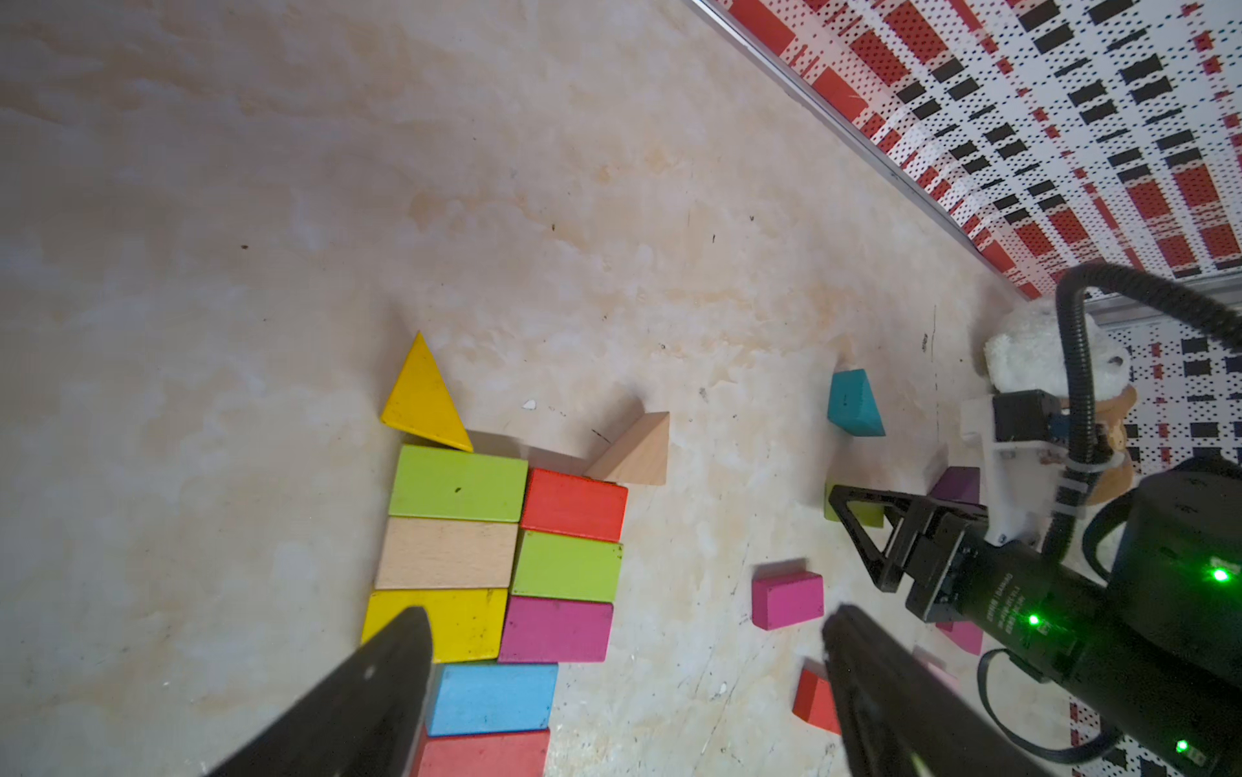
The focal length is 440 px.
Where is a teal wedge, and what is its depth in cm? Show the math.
Pixel: (852, 403)
Edges: (839, 371), (860, 436)
Span in pixels = √((860 - 839)² + (436 - 371)²) = 68 px
True span ≈ 5.5 cm
Depth = focal length × true span / span in pixels = 440 × 5.5 / 68 = 35.6 cm
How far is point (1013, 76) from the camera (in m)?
0.415
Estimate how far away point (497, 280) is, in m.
0.245
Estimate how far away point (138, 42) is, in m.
0.179
